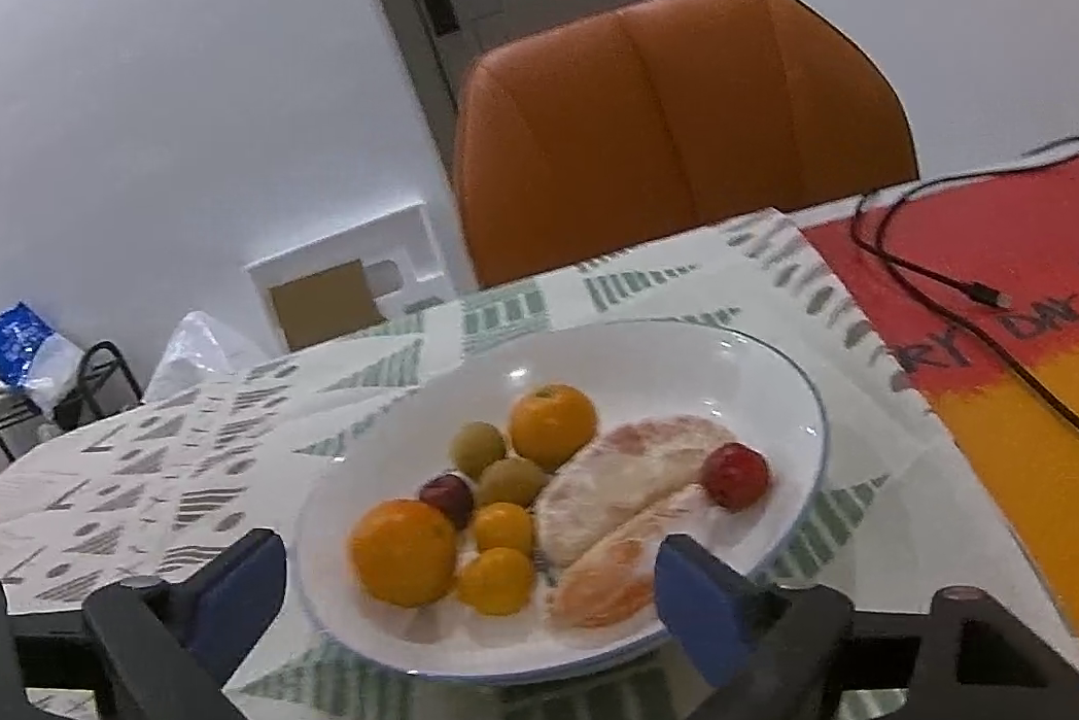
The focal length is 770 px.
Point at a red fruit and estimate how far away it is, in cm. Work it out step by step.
Position in the image: (732, 477)
Edges: (710, 496), (761, 455)
Apparent span = √((761 − 710)² + (496 − 455)²) = 65 px
True span ≈ 2.3 cm
Distance = focal length × true span / apparent span = 770 × 2.3 / 65 = 27.2 cm
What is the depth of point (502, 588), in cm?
25.7
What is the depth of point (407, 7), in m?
1.541
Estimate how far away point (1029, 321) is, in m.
0.301
